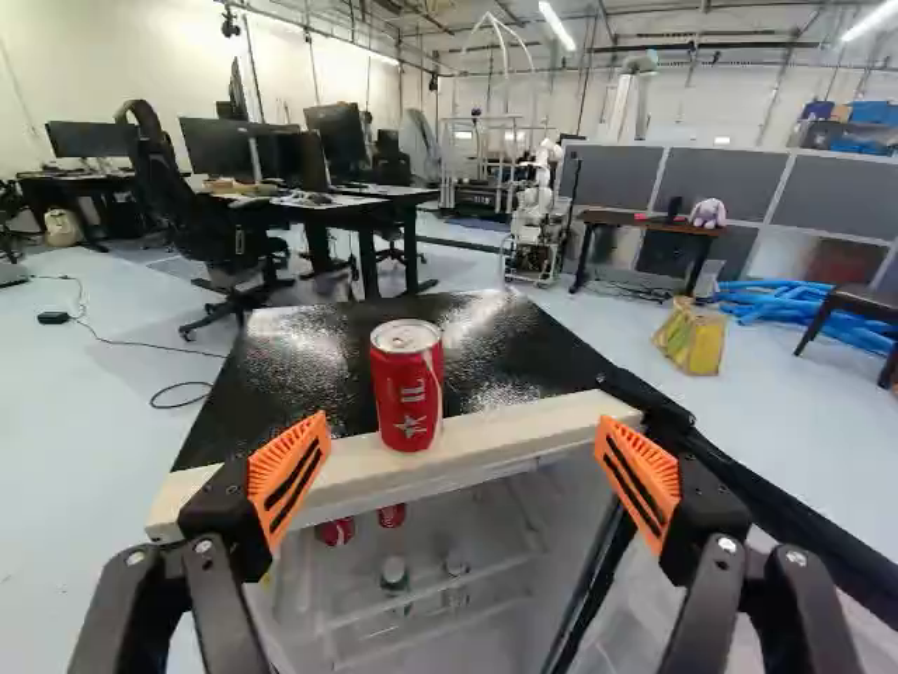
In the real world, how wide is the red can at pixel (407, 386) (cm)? 5.4 cm
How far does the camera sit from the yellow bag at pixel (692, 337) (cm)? 188.6 cm
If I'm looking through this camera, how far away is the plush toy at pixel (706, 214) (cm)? 256.0 cm
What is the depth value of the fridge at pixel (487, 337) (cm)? 48.4 cm
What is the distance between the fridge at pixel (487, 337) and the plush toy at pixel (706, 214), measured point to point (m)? 2.961 m
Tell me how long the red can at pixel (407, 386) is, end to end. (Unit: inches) 4.4 in
